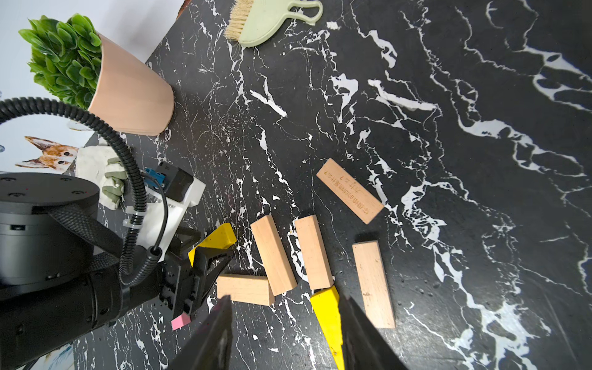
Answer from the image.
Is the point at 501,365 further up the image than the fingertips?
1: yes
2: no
2
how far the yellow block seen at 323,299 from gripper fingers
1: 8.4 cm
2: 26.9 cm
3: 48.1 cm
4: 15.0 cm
4
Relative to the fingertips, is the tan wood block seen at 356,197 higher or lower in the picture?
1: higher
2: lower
1
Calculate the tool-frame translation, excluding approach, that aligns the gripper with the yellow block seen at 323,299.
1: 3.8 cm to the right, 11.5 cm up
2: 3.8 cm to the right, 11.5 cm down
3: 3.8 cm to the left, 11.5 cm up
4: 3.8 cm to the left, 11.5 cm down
2
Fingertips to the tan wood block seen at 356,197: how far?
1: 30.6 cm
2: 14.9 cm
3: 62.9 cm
2
